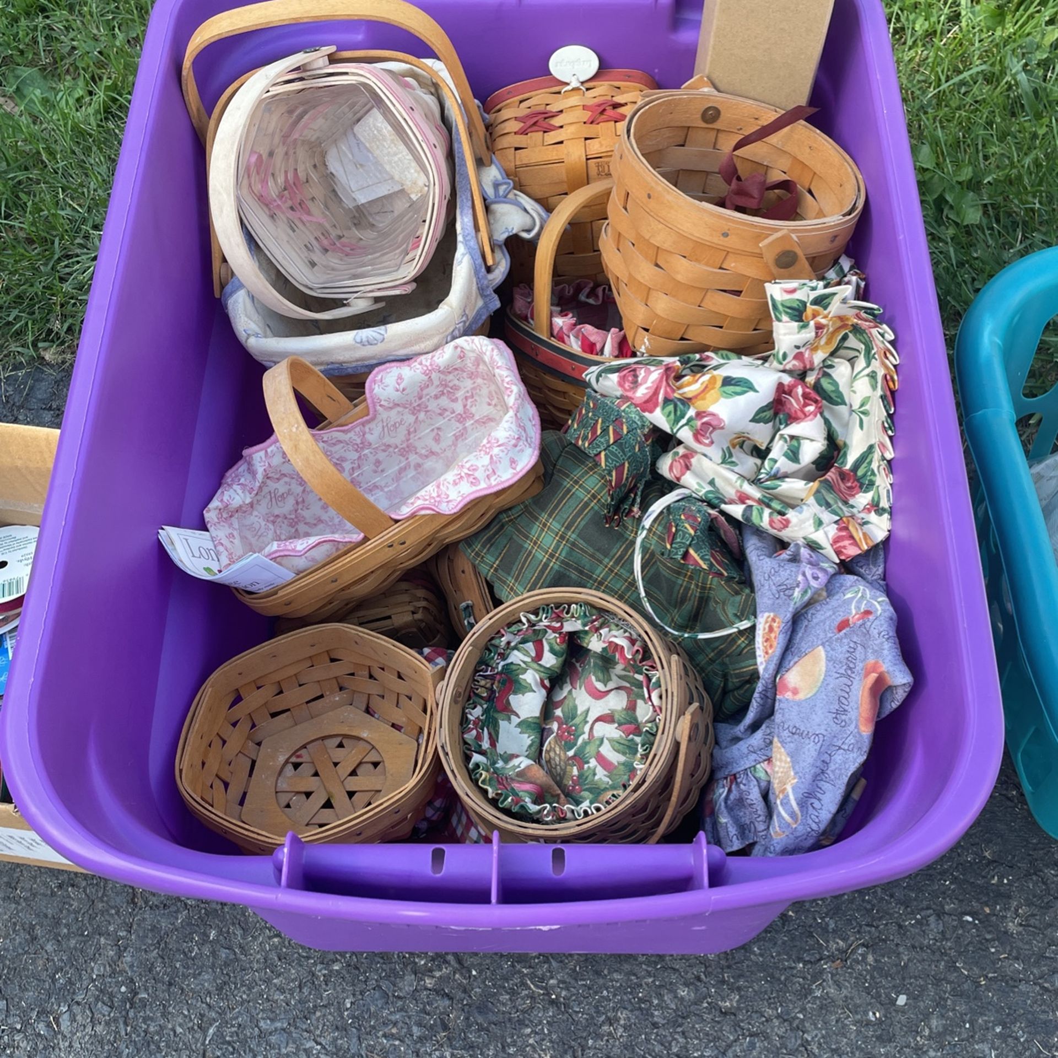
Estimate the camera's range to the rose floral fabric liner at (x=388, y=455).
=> Approximately 38.9 in
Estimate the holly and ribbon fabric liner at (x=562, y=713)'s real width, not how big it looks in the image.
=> Approximately 5.1 in
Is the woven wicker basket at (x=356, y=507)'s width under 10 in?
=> Yes
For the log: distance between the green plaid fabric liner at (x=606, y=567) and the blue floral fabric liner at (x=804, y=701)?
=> Approximately 6.2 in
